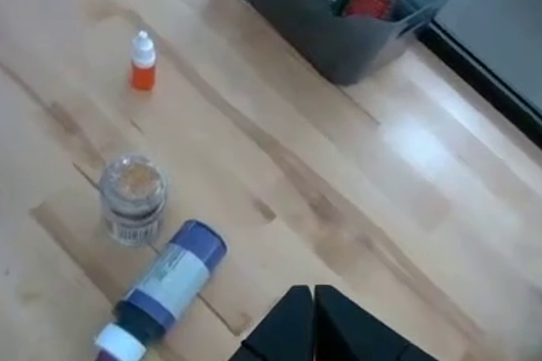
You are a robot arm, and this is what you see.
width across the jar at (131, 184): 3.7 centimeters
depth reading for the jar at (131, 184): 27.3 centimeters
